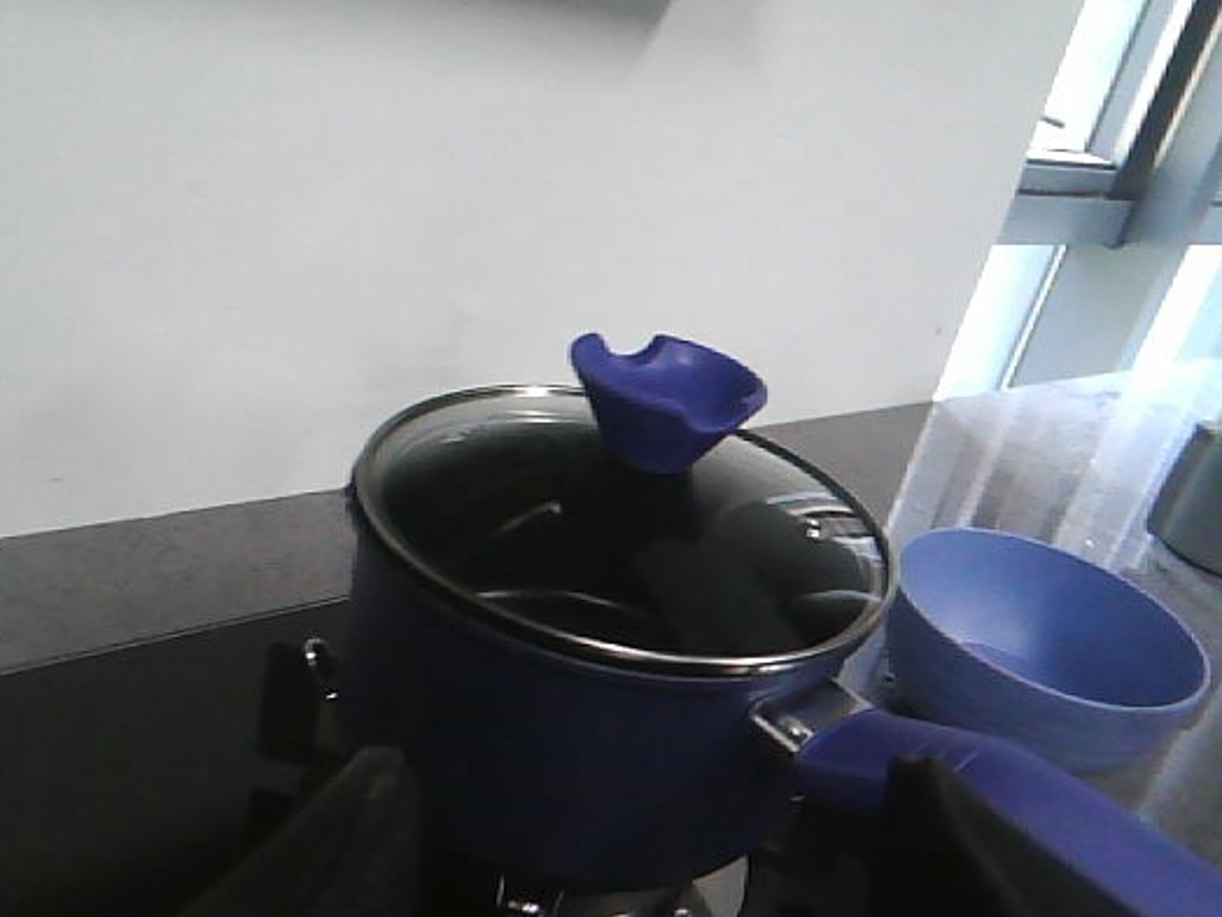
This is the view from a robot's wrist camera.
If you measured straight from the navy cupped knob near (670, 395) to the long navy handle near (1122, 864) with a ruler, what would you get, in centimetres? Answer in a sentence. The navy cupped knob near (670, 395) and the long navy handle near (1122, 864) sit about 18.1 centimetres from each other.
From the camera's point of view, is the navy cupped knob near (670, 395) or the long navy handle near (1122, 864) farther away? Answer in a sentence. From the camera's viewpoint, the farther of the long navy handle near (1122, 864) and the navy cupped knob near (670, 395) is the navy cupped knob.
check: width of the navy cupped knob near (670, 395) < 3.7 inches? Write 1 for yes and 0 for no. 1
